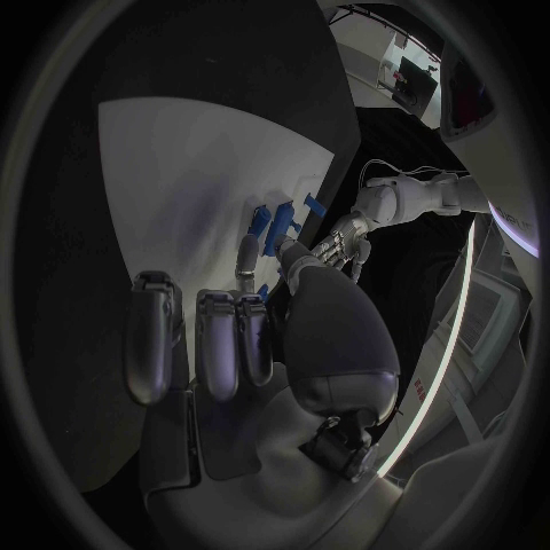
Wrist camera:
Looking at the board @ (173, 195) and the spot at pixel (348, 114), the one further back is the spot at pixel (348, 114).
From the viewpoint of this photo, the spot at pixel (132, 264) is 80 millimetres away.
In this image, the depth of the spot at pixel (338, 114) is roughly 213 millimetres.
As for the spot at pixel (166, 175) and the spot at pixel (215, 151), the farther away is the spot at pixel (215, 151).
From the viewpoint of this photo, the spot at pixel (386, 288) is 795 millimetres away.
